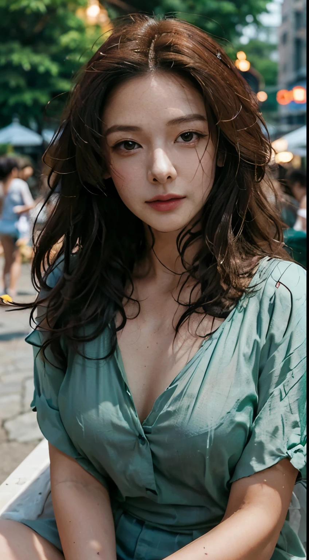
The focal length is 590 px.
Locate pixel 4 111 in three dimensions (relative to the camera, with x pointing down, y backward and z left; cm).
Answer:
(-473, -1664, 422)

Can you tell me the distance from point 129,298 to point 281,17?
39.3 metres

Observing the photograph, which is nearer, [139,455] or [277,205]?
[139,455]

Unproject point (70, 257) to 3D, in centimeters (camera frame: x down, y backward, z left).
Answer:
(-7, -179, 25)

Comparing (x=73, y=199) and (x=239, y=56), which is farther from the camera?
(x=239, y=56)

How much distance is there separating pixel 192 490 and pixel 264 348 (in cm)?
39

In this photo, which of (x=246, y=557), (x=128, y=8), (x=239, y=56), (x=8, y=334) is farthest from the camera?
(x=128, y=8)

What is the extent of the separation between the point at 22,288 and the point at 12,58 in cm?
883

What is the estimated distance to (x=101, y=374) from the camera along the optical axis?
155 cm

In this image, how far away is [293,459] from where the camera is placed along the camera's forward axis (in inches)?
52.5

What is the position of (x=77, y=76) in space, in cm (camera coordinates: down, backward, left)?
(-60, -175, 23)

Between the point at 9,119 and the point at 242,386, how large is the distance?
58.0 feet

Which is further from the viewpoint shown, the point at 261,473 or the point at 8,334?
the point at 8,334

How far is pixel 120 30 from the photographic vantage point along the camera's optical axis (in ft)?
5.20

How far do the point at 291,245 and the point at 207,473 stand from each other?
1321 millimetres

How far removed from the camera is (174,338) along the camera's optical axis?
1.58 meters

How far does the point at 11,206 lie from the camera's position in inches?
307

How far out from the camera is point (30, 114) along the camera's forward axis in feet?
54.9

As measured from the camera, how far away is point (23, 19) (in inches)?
622

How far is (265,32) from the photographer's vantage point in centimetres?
6109

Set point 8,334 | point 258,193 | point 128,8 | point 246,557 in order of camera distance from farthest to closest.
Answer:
point 128,8, point 8,334, point 258,193, point 246,557

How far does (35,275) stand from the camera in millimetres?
1814

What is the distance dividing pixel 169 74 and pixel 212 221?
395 millimetres
